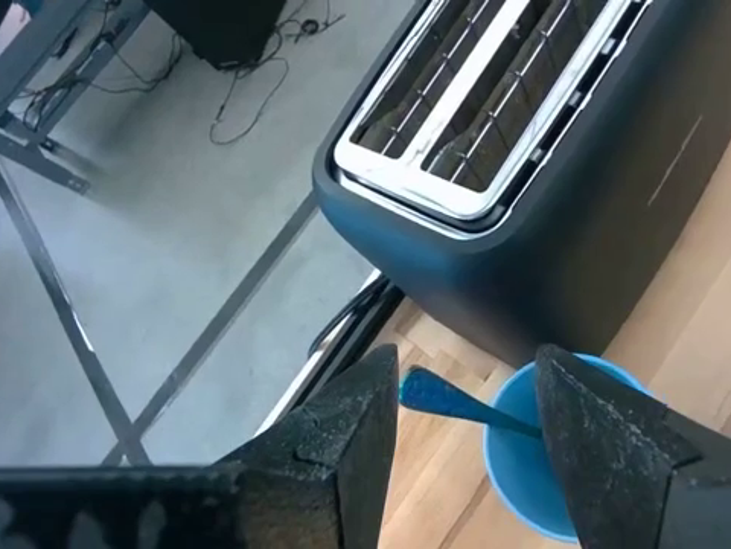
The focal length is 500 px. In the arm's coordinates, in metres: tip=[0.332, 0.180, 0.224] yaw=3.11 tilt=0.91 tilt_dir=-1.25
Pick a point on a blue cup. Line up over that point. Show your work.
Blue cup: pixel (518, 467)
Spot straight below the gripper: (597, 474)
Error right in the image ≈ -0.027 m
Error up in the image ≈ -0.004 m
Image right, in the arm's axes = (cos(yaw), sin(yaw)) = (cos(3.11), sin(3.11)) = (-1.000, 0.032)
Image up, in the arm's axes = (-sin(yaw), cos(yaw)) = (-0.032, -1.000)
Move = error right × image right + error up × image up = -0.027 × (-1.000, 0.032) + (-0.004) × (-0.032, -1.000) = (0.027, 0.003) m
Goal = tip + move = (0.332, 0.180) + (0.027, 0.003) = (0.359, 0.183) m
Length of the move = √(0.027² + 0.003²) = 0.027 m
Lined up already (within 0.02 m)? 0.027 ≥ 0.02, so no
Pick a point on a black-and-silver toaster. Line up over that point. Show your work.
Black-and-silver toaster: pixel (542, 199)
Spot straight below the gripper: (597, 474)
Error right in the image ≈ 0.015 m, after correcting for the viewing angle (in raw pixels, the point is left of the landing spot)
Error up in the image ≈ 0.077 m
Image right, in the arm's axes = (cos(yaw), sin(yaw)) = (cos(3.11), sin(3.11)) = (-1.000, 0.032)
Image up, in the arm's axes = (-sin(yaw), cos(yaw)) = (-0.032, -1.000)
Move = error right × image right + error up × image up = 0.015 × (-1.000, 0.032) + 0.077 × (-0.032, -1.000) = (-0.017, -0.077) m
Goal = tip + move = (0.332, 0.180) + (-0.017, -0.077) = (0.315, 0.103) m
Length of the move = √((-0.017)² + (-0.077)²) = 0.079 m
Lined up already (within 0.02 m)? 0.079 ≥ 0.02, so no
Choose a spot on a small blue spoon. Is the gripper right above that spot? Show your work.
Small blue spoon: pixel (450, 400)
Spot straight below the gripper: (597, 474)
Error right in the image ≈ -0.042 m
Error up in the image ≈ 0.019 m
Image right, in the arm's axes = (cos(yaw), sin(yaw)) = (cos(3.11), sin(3.11)) = (-1.000, 0.032)
Image up, in the arm's axes = (-sin(yaw), cos(yaw)) = (-0.032, -1.000)
Move = error right × image right + error up × image up = -0.042 × (-1.000, 0.032) + 0.019 × (-0.032, -1.000) = (0.041, -0.020) m
Goal = tip + move = (0.332, 0.180) + (0.041, -0.020) = (0.373, 0.160) m
Length of the move = √(0.041² + (-0.020)²) = 0.046 m
Lined up (within 0.02 m)? 0.046 ≥ 0.02, so no
